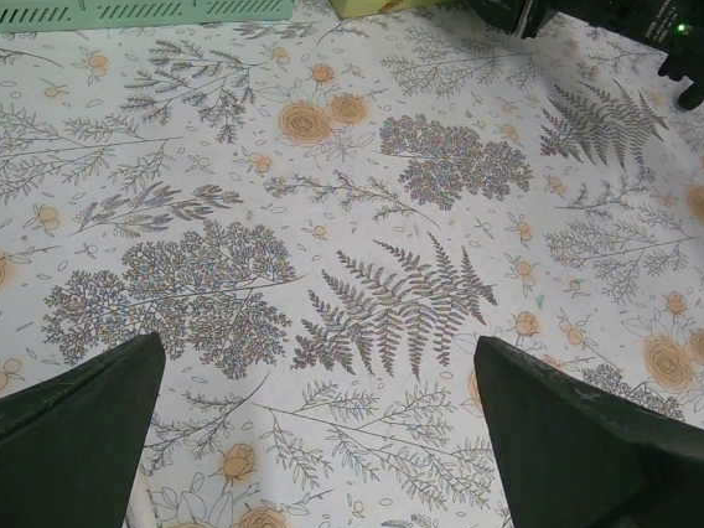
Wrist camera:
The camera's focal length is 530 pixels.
lens-to-point at (x=200, y=143) distance (centimeters): 38
the point at (x=472, y=189) z distance from camera (centimeters): 43
the point at (x=653, y=129) distance from viewpoint (centimeters): 52
est. distance the point at (x=414, y=440) to the point at (x=200, y=143) (centimeters): 25
depth reading for the point at (x=414, y=440) (centimeters): 33
